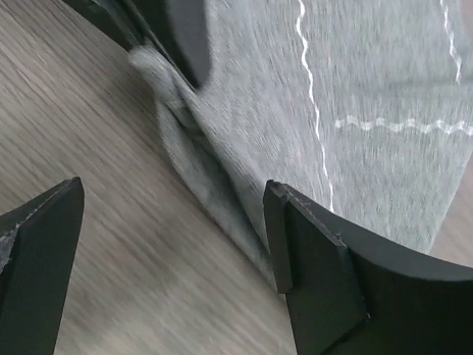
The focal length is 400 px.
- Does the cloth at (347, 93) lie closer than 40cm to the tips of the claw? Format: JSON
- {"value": true}
